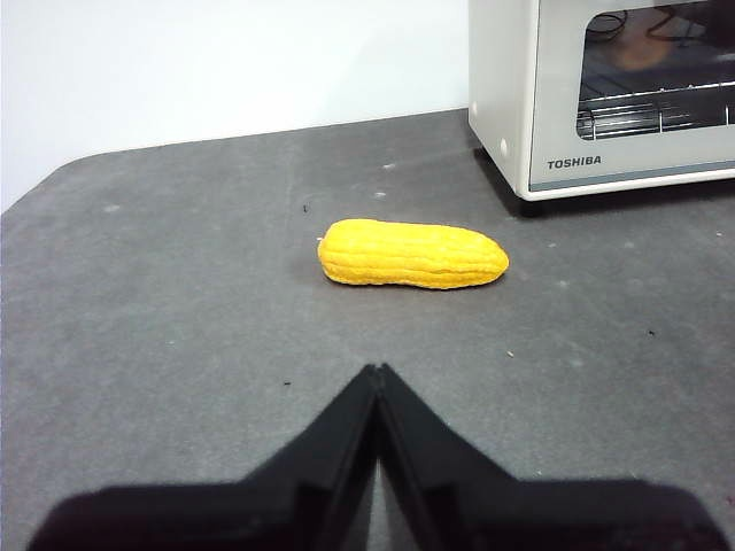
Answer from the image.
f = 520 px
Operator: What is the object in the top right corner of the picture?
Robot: It is a light-coloured Toshiba toaster oven.
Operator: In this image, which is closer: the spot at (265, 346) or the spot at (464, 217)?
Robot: I'd say the spot at (265, 346).
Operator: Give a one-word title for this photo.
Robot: Corn
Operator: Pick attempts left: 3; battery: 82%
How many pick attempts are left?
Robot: 3 attempts
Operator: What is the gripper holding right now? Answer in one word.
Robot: Nothing
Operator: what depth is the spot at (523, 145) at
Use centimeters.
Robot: Its depth is about 39.9 cm.
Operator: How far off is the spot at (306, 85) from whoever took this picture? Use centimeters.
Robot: 72.9 cm from the camera.
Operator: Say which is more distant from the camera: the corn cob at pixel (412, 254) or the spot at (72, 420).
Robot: The corn cob at pixel (412, 254), I'd say.
